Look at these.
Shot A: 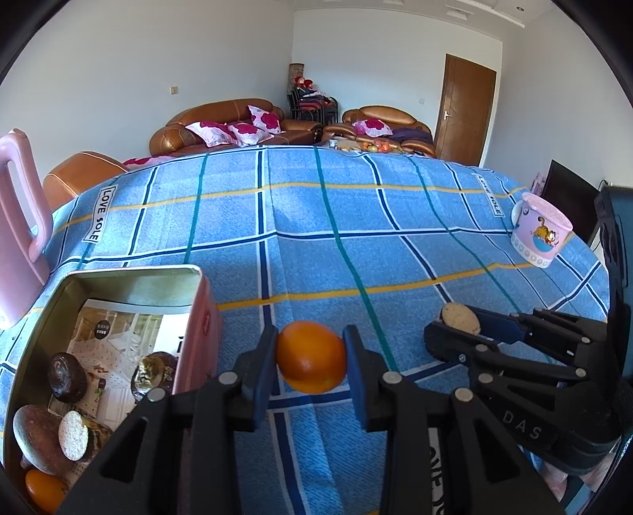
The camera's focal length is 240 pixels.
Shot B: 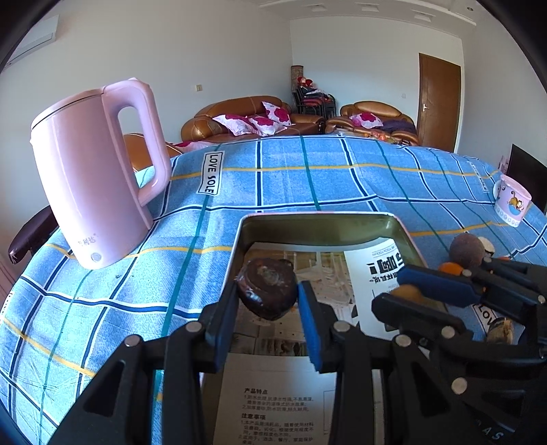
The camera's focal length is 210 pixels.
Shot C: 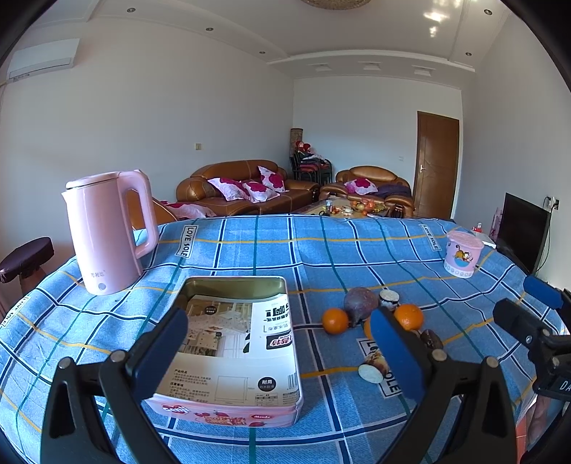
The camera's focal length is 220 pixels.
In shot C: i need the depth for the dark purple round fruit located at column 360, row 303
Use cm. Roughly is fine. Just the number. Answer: 27
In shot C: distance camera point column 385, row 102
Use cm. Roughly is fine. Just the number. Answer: 345
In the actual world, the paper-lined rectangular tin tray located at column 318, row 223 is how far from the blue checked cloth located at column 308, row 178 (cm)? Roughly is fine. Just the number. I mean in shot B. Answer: 14
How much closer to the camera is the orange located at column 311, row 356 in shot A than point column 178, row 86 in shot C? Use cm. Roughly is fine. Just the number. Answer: 194
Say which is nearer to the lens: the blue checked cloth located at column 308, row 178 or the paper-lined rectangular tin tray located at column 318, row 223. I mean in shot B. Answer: paper-lined rectangular tin tray
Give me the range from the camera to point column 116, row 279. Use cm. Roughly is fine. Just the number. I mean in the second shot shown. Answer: 19
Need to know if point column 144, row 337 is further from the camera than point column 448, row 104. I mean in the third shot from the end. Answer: No
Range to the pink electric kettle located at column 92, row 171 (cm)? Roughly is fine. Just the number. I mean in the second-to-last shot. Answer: 17
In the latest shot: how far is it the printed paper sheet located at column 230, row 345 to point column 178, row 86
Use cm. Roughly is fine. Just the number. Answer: 291
